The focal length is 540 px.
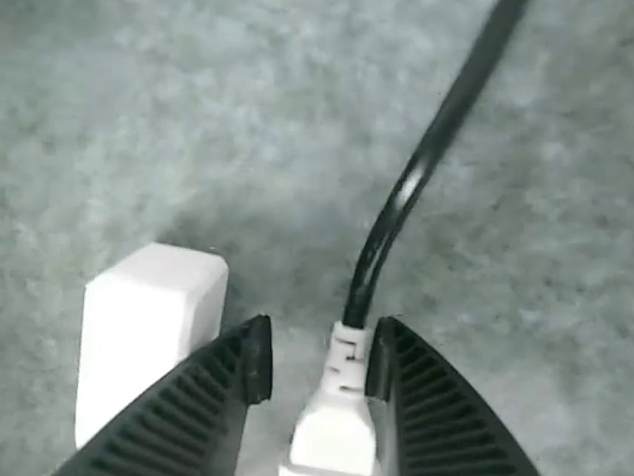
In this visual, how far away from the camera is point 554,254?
0.419 ft

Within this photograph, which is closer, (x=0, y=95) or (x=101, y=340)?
(x=101, y=340)

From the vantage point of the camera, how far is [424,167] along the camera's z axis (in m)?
0.127

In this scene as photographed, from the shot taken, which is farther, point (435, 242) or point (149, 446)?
point (435, 242)

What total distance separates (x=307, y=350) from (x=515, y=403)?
0.053 meters

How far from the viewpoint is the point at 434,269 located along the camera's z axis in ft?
0.428

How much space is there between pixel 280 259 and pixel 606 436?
9.1 cm

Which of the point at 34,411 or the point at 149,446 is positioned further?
the point at 34,411

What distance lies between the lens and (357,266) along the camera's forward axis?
0.131 meters

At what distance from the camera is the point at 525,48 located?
12.2cm

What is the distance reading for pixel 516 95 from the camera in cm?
12.4

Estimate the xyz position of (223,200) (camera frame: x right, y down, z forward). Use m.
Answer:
(-0.023, -0.009, 0.132)

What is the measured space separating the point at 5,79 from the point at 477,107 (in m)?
0.113

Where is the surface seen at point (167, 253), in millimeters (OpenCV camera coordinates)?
(-35, 4, 127)

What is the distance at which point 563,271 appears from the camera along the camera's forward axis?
0.128 m

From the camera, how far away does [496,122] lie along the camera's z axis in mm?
125

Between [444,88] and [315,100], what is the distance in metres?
0.030

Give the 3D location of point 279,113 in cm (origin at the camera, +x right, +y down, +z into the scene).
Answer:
(-0.9, -2.9, 12.8)

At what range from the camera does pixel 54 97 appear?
132 millimetres

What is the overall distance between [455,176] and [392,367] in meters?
0.047

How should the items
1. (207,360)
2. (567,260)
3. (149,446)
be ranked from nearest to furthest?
(149,446)
(207,360)
(567,260)

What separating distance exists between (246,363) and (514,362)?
0.217 feet

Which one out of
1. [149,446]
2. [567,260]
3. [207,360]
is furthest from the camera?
[567,260]
